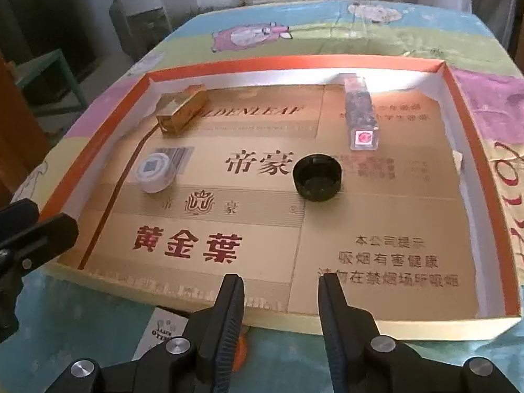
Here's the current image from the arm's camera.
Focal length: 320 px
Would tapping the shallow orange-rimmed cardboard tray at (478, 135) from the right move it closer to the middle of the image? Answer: yes
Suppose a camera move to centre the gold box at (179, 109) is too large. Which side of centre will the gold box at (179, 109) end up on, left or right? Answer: right
